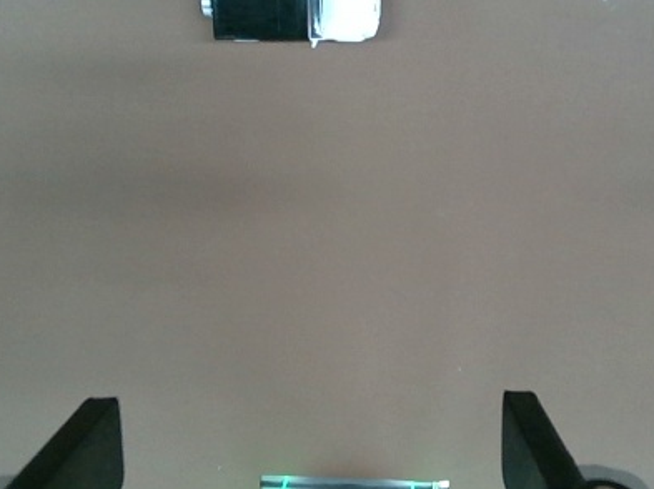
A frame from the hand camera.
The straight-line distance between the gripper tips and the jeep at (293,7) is 36 cm.
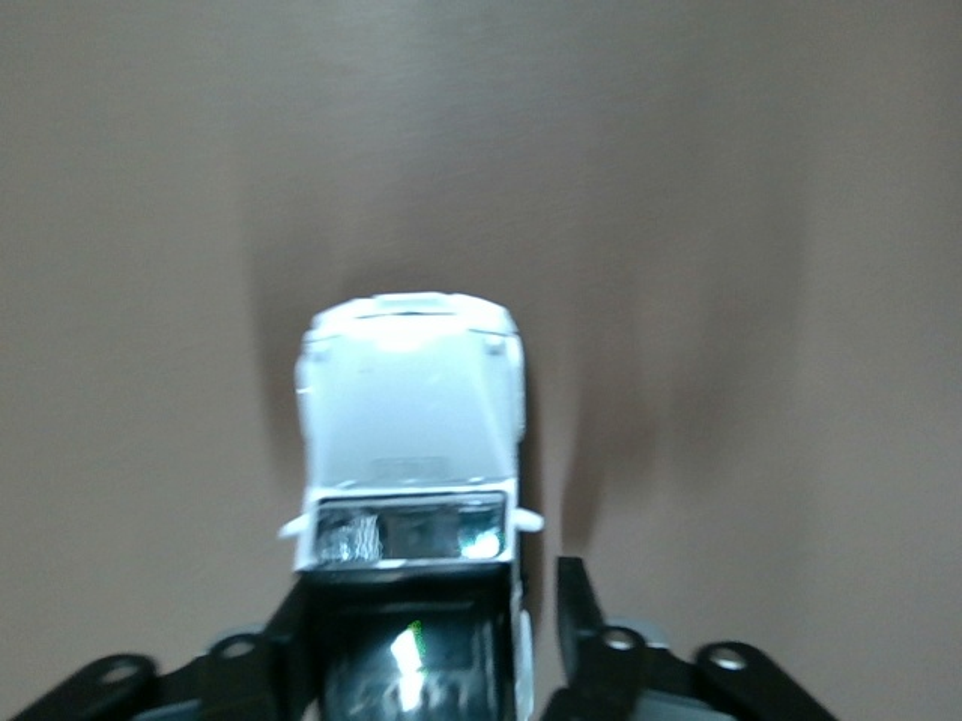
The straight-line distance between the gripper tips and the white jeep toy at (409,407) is 7 cm.
